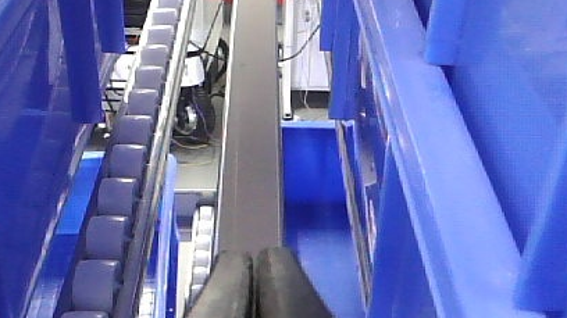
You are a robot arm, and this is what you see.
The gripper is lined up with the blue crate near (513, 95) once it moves seven centimetres right and two centimetres up.
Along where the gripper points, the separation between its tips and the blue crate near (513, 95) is six centimetres.
